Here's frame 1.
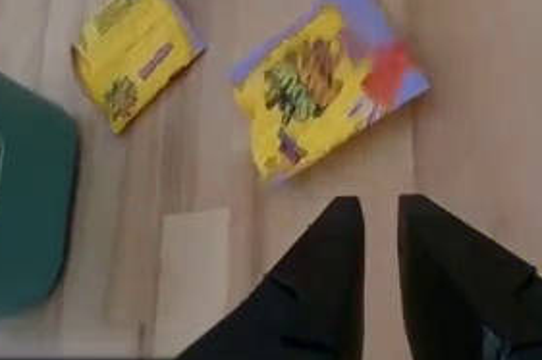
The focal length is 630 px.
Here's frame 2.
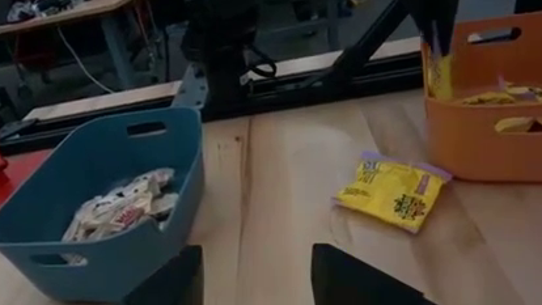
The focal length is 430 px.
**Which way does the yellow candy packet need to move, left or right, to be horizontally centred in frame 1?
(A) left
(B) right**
B

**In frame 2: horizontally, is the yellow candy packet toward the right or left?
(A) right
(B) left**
A

